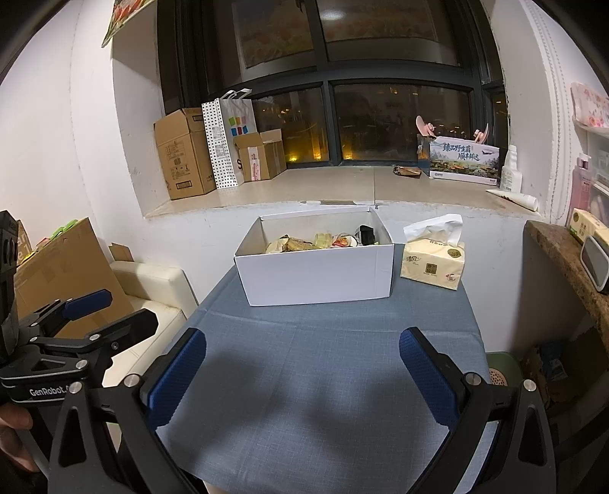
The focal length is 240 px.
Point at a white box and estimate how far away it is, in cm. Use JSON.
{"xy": [347, 273], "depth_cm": 40.9}
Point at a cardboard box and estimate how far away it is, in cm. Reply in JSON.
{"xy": [180, 138], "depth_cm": 77.2}
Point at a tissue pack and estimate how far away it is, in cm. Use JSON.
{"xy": [436, 263], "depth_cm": 40.9}
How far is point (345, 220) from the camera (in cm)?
56.6
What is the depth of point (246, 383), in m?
0.317
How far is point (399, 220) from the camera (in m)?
0.553
